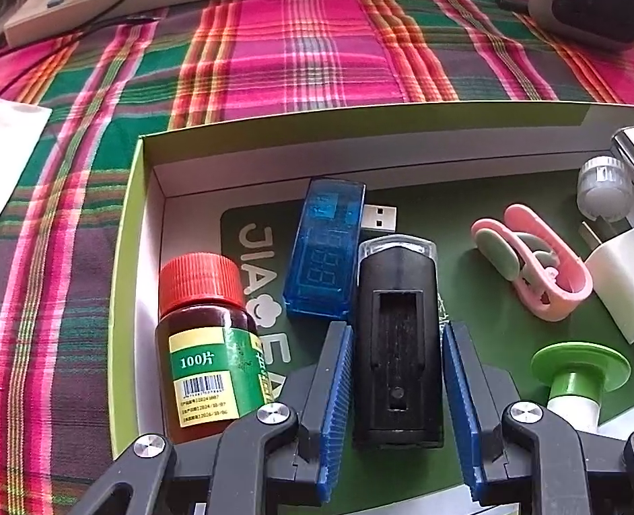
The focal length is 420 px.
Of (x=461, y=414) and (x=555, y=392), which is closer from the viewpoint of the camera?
(x=461, y=414)

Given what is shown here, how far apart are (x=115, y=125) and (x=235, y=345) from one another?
157 mm

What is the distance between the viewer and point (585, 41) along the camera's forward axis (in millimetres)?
267

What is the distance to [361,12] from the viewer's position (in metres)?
0.277

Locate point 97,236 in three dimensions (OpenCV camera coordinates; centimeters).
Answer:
(-9.6, -0.7, 16.2)

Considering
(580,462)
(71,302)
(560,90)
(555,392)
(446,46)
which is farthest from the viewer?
(446,46)

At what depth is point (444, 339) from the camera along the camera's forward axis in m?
0.109

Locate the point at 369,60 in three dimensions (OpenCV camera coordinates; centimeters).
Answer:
(2.9, -11.8, 22.9)

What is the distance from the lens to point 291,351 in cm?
13.5

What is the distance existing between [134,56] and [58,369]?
21.1 centimetres

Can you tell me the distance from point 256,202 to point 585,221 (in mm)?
149

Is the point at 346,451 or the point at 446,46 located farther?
the point at 446,46

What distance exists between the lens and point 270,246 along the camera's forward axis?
0.157 m

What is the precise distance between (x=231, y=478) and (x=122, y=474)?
2.2 centimetres

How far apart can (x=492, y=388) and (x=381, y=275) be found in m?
0.051

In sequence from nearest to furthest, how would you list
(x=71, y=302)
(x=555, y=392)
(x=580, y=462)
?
(x=580, y=462), (x=555, y=392), (x=71, y=302)

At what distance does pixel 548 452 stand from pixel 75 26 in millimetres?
412

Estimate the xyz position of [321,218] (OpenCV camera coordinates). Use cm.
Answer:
(0.1, -1.3, 14.4)

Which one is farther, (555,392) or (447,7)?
(447,7)

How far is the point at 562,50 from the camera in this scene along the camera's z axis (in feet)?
0.840

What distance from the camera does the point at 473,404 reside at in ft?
0.259

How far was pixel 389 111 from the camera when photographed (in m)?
0.153

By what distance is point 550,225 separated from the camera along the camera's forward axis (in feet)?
0.530
